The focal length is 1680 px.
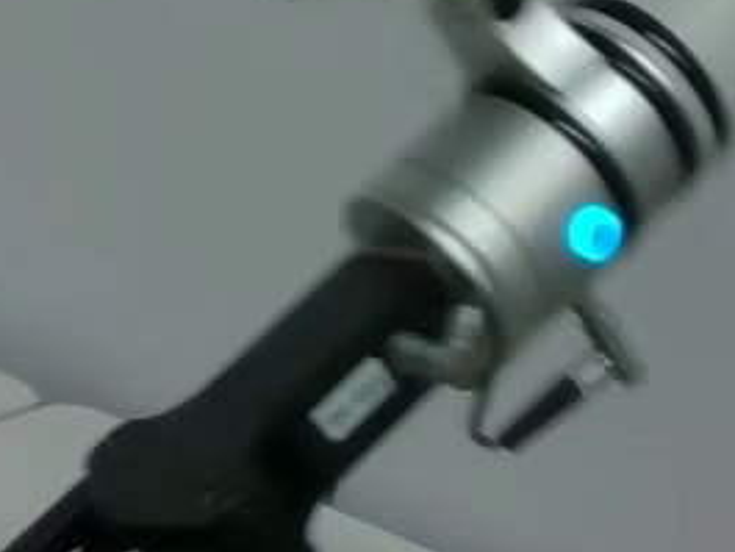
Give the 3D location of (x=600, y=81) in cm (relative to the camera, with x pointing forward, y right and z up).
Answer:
(47.8, 6.4, 5.4)

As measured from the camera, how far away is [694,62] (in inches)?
19.12

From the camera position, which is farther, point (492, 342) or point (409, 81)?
point (409, 81)

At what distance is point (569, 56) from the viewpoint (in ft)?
1.575

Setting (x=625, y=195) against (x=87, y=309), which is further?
(x=87, y=309)

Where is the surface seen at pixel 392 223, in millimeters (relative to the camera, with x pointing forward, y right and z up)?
(461, 7, 14)

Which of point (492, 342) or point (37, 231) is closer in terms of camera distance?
point (492, 342)

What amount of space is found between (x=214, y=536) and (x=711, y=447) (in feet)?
1.632

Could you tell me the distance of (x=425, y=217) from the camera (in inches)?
17.92

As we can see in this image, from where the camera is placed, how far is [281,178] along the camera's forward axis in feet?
2.972

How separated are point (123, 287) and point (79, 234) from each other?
39 millimetres

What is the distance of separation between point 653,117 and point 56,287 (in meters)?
0.529

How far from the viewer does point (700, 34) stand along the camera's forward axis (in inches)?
19.23

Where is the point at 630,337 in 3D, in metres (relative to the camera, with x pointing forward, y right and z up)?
(0.877, 0.132, -0.030)

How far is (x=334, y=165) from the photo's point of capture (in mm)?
899

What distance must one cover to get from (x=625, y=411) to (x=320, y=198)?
0.626 ft

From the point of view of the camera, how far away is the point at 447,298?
454 millimetres

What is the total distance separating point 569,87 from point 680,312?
1.354 ft

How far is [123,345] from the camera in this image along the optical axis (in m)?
0.937

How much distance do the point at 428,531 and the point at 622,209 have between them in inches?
18.12

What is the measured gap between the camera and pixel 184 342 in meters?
0.929
